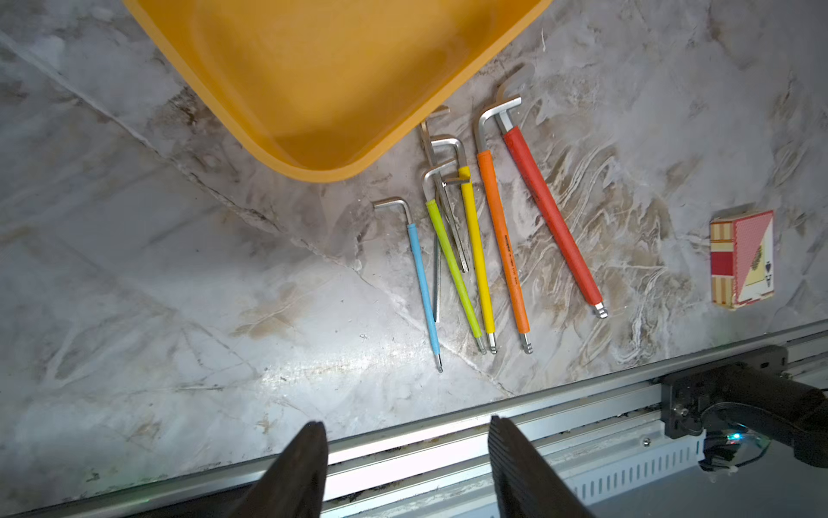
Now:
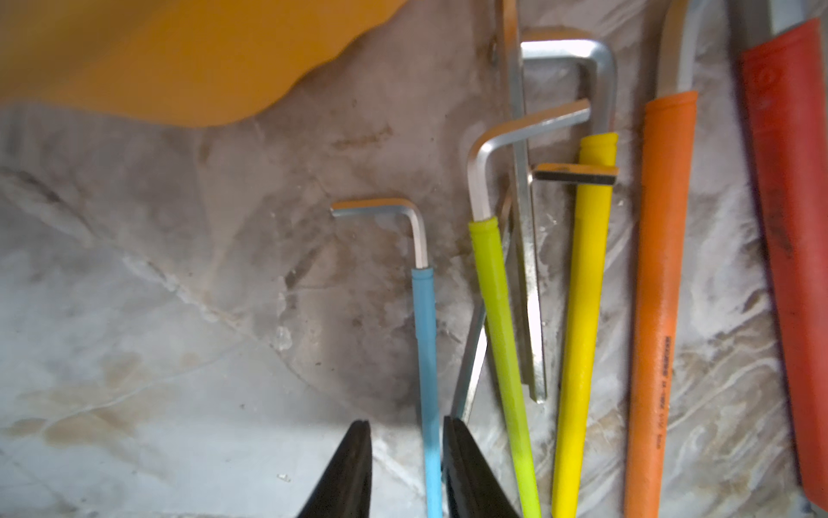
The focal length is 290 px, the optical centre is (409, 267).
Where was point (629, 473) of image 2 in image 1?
[512, 302]
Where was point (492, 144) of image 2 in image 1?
[428, 175]
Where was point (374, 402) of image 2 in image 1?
[399, 289]
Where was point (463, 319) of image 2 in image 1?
[430, 244]
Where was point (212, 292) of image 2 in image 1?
[327, 248]
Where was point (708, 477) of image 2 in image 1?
[548, 303]
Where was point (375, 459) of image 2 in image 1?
[403, 318]
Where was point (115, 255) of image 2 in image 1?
[287, 238]
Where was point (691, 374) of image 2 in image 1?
[525, 255]
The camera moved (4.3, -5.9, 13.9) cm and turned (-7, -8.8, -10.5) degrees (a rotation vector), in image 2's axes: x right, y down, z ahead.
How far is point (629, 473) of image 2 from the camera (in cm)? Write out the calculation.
Match in image 1: (512, 302)
Lens distortion: small, but non-square pixels can throw off triangulation
Estimated depth ≈ 11.8 cm
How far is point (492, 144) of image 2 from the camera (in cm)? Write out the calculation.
Match in image 1: (428, 175)
Lens distortion: small
With the camera's turn undone = (428, 175) rotated by (7, 8.8, 10.5) degrees = (497, 141)
Disparity in x = 497 - 492 = 5 px, too small to triangulate
Estimated depth ≈ 8.2 cm
